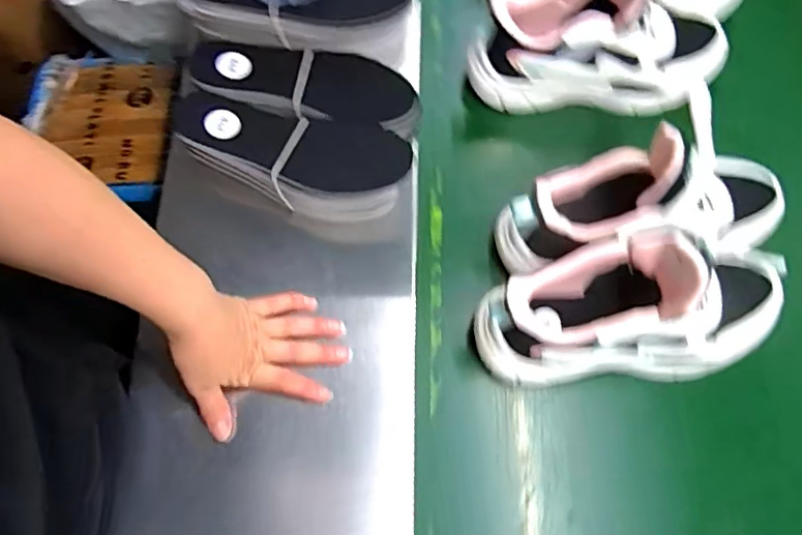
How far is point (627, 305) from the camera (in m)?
0.420
